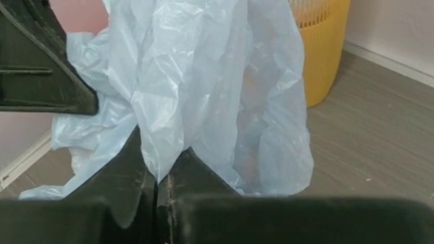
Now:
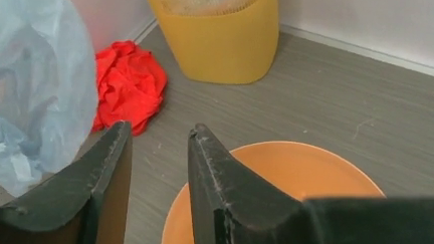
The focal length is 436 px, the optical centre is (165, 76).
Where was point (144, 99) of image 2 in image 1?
hidden
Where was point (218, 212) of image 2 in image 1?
on the gripper
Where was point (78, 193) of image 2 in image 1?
on the gripper
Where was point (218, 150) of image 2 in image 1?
on the gripper
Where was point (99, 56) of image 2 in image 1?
hidden
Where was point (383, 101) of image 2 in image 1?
out of view
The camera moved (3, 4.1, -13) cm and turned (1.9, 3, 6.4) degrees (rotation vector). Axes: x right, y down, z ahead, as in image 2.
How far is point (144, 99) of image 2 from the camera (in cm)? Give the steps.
Same point in image 1: hidden, so can't triangulate
Depth ≈ 89.0 cm
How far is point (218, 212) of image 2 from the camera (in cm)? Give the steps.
Same point in image 1: it moves with the camera, so can't triangulate
Depth ≈ 7.2 cm
